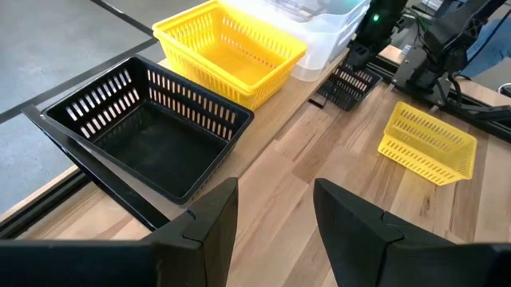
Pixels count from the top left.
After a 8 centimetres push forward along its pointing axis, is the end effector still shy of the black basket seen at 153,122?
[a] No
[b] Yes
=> [b] Yes
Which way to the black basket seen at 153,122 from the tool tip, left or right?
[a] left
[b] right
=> [a] left
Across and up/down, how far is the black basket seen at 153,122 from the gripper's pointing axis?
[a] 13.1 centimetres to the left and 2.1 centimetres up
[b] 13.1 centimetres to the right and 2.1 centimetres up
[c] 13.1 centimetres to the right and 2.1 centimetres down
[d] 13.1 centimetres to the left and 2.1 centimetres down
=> [d] 13.1 centimetres to the left and 2.1 centimetres down
